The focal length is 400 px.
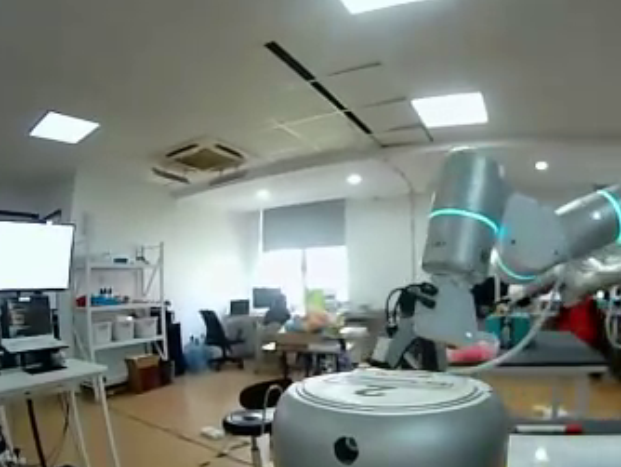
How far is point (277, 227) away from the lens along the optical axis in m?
5.84

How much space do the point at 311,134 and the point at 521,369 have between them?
3.18 metres

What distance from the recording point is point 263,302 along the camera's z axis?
18.690ft

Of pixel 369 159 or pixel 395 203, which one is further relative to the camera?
pixel 395 203

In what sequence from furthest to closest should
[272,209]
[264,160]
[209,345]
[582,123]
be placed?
[272,209]
[209,345]
[264,160]
[582,123]

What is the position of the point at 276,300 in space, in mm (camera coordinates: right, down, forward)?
(-503, 942, 5593)

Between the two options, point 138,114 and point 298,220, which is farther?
point 298,220

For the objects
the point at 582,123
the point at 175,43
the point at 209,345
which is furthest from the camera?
the point at 209,345

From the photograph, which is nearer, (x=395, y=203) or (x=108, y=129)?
(x=108, y=129)

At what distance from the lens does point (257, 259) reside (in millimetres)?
6026

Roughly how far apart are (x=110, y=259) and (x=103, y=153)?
126.6 centimetres

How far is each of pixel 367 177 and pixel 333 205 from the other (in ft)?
2.32

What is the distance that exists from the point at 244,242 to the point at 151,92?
3.68 metres

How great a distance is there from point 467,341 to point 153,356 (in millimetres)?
4477

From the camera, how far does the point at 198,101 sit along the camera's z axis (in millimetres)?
3096

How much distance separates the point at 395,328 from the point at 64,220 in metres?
4.79

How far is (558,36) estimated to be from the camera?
192.0 cm

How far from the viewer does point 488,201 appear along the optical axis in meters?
0.50

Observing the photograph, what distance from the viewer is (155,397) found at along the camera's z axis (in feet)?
12.04

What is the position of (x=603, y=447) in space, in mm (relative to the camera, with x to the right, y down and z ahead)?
(501, 362, 468)

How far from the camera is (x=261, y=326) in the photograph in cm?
516.6

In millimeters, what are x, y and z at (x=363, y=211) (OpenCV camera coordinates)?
(704, -303, 5282)

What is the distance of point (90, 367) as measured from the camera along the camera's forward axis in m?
1.66
